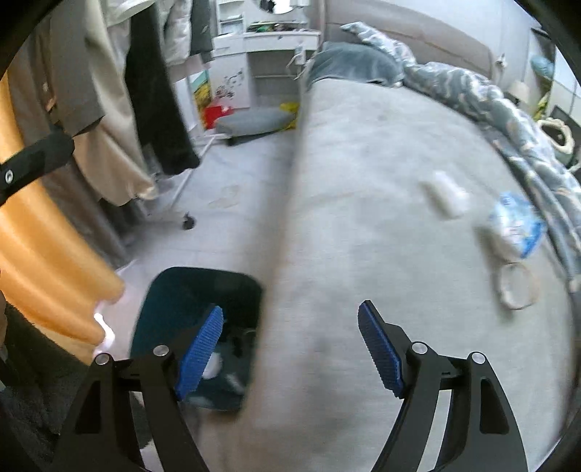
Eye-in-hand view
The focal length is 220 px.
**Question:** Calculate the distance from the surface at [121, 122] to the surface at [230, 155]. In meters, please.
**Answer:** I get 0.800 meters.

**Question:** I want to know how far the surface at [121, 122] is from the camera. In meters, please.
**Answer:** It's 0.330 meters away.

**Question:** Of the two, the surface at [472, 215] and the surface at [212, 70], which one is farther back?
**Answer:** That's the surface at [212, 70].

